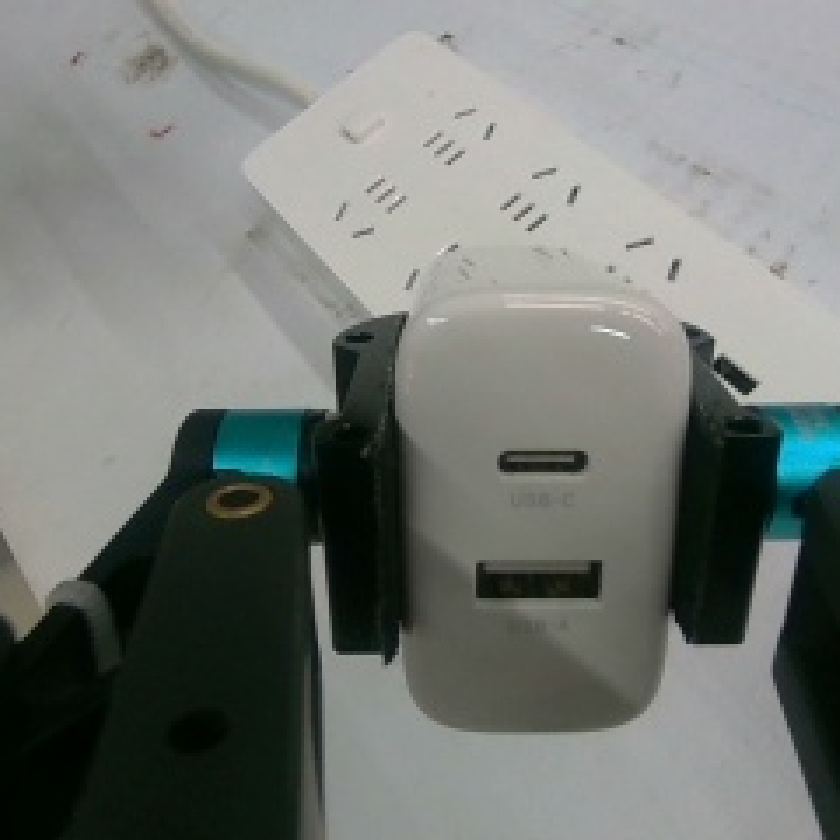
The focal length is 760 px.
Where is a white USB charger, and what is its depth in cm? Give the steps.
Pixel: (537, 481)
Edges: (404, 488), (677, 488)
Size in the image = 677 - 404 = 273 px
True size ~ 3.4 cm
Depth = focal length * true size / size in the image = 760 * 3.4 / 273 = 9.5 cm
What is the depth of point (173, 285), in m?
0.301
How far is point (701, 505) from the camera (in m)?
0.091
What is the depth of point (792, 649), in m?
0.081
